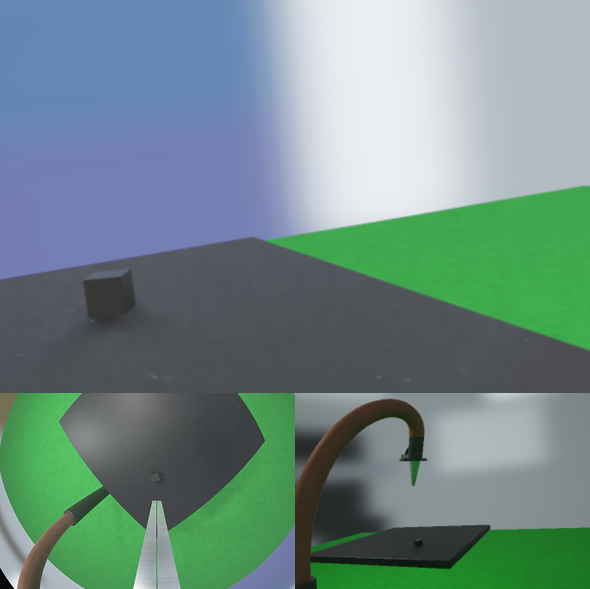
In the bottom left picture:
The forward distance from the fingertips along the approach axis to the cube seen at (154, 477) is 8.3 in.
